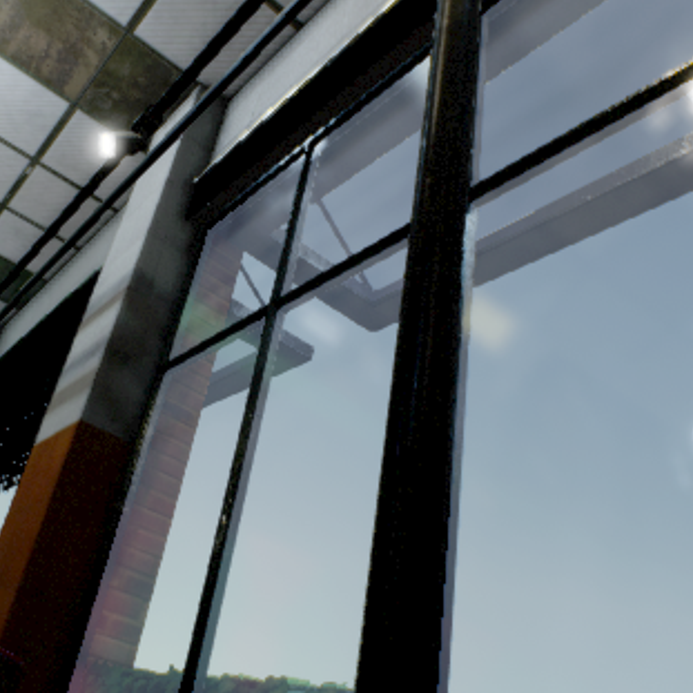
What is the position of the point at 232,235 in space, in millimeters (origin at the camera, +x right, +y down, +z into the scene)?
(-801, -754, 4750)

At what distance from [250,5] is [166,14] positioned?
235cm

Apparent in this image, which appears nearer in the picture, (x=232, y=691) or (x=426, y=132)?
(x=426, y=132)

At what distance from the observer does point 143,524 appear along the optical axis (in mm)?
3743

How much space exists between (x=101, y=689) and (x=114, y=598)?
1.62ft

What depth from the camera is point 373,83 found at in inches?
143

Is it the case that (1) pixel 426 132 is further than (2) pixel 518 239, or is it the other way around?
(2) pixel 518 239

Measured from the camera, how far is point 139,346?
4065 millimetres

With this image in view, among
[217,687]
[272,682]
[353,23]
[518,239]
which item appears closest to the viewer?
[272,682]

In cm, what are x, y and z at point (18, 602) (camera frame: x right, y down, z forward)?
(-156, 122, 316)

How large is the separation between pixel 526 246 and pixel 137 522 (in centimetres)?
281

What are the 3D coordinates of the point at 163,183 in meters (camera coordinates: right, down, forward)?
(-1.25, -1.09, 4.61)

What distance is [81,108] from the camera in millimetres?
5419

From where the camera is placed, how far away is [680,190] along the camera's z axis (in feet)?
13.3

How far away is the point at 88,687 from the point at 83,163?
437 centimetres

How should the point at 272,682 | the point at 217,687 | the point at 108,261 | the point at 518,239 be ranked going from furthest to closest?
1. the point at 108,261
2. the point at 518,239
3. the point at 217,687
4. the point at 272,682

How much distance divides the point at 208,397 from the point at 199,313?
2.58m

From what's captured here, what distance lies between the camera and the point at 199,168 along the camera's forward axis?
15.9 ft

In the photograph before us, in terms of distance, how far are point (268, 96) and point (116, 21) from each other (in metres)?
1.26

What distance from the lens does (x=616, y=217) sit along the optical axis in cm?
427

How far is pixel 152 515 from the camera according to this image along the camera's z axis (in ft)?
12.5

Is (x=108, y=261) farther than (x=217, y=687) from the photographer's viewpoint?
Yes

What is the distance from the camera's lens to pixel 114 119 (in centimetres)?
549
